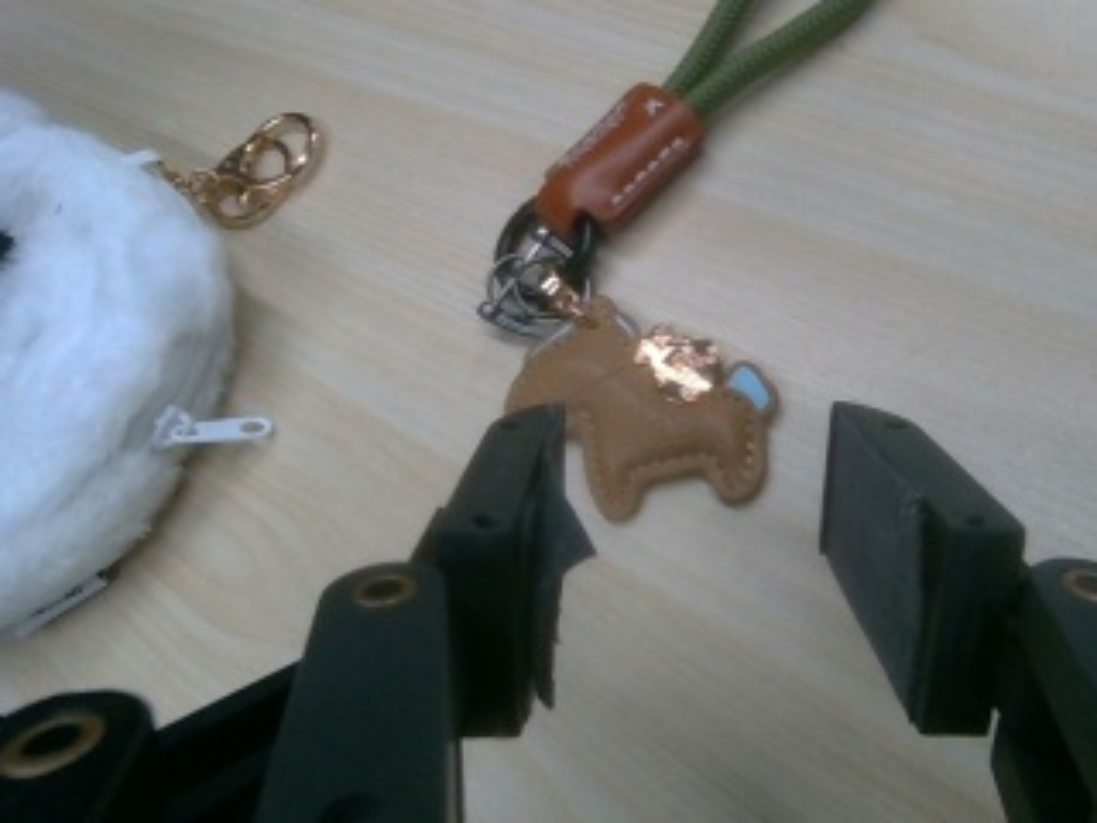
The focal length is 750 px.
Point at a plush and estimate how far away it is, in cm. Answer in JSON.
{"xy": [73, 351], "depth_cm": 17.6}
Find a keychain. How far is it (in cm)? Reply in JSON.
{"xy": [670, 413], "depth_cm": 15.0}
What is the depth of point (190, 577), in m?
0.179
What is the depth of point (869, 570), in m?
0.089
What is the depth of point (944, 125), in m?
0.155
